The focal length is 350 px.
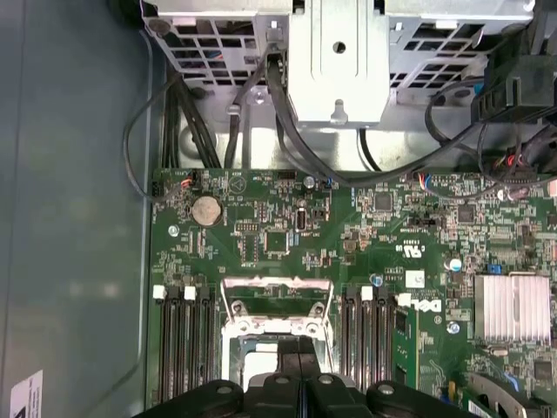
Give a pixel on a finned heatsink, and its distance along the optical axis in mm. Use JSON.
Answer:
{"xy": [513, 305], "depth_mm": 225}

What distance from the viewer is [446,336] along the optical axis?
0.772ft

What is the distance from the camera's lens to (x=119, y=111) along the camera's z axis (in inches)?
7.83

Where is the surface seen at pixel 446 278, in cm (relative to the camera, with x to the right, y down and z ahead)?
(11.7, 4.5, 23.7)

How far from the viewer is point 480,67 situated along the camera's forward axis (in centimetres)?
21.5

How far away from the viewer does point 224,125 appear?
263 millimetres

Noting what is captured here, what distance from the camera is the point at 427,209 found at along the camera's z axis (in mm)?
241

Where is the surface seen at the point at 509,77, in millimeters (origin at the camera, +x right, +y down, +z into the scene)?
(115, -67, 168)

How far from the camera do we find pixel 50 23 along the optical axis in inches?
5.50

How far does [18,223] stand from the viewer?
0.124 meters

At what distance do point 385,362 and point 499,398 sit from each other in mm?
66

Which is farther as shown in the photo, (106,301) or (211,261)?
(211,261)

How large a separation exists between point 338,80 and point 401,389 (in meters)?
0.130

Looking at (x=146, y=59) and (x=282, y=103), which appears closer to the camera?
(x=282, y=103)

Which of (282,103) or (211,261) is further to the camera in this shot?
(211,261)

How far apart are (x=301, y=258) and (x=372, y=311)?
59mm

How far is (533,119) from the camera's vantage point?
0.619 feet

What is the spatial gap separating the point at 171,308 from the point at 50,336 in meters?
0.096
